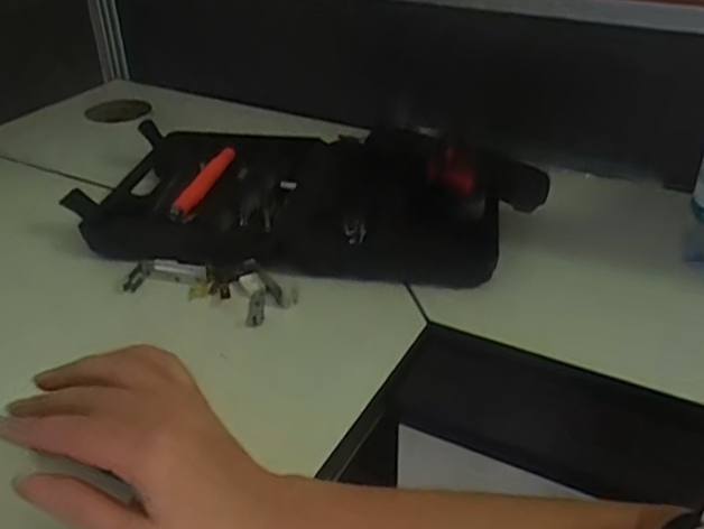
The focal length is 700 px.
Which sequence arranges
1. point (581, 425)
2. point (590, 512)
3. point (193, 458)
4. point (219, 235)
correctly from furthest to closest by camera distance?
point (219, 235), point (581, 425), point (590, 512), point (193, 458)

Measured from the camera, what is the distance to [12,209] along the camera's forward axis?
25.76 inches

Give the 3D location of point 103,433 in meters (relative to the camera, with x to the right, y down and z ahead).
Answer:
(-0.108, 0.073, 0.304)

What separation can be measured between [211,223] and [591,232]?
31.9 centimetres

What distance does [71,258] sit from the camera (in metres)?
0.564

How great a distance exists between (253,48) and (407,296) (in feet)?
1.347

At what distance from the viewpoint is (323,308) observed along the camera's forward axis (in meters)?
0.518

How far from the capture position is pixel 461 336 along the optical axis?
500 mm

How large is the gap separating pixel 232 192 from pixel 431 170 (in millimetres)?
183

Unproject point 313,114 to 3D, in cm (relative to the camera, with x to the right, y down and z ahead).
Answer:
(-4.5, -17.5, 82.1)

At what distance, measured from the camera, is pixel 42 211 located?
0.643 m

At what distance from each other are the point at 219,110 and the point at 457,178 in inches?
15.09

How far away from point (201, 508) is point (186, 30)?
69.4 cm

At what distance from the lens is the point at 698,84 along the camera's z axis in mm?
715

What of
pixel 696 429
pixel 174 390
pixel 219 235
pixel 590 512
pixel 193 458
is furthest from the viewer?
pixel 219 235

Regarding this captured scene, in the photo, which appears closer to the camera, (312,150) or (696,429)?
(696,429)

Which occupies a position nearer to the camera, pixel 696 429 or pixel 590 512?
pixel 590 512

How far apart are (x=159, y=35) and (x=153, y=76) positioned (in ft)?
0.260

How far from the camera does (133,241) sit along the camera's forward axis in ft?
1.876

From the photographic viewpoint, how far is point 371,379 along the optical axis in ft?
1.609

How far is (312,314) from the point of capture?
1.685 feet

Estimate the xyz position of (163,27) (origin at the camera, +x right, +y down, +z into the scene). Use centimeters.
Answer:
(-23.7, -29.8, 88.1)

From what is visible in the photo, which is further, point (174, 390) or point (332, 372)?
point (332, 372)
